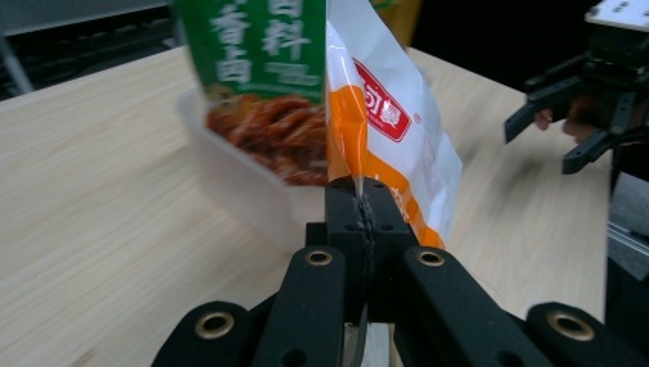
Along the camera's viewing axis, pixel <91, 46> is 1.48 m out.
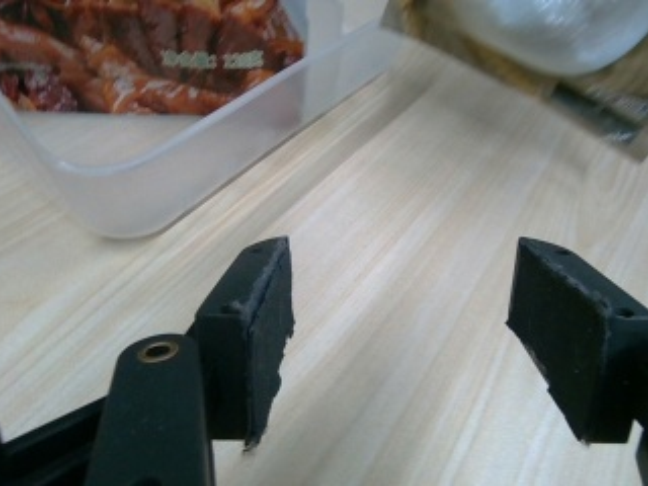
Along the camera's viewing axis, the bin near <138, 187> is 0.16 m out.
